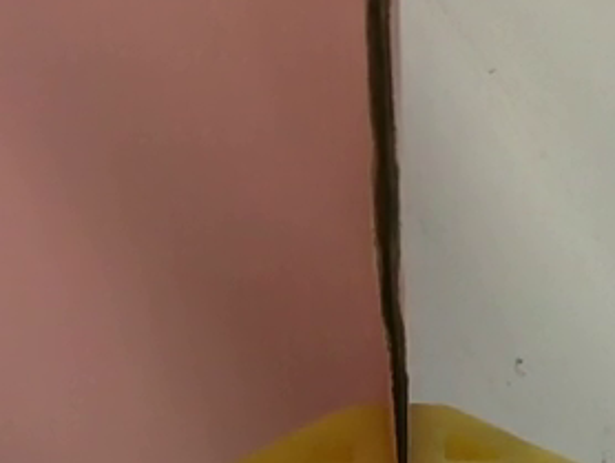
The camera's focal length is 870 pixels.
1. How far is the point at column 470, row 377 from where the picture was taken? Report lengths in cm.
25.5 cm
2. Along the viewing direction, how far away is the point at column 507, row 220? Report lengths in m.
0.275 m
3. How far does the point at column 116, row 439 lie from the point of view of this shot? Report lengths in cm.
20.7 cm
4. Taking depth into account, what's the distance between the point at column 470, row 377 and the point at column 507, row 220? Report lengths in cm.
5.2 cm
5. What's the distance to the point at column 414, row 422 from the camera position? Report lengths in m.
0.088 m
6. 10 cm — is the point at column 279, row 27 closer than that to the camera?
No
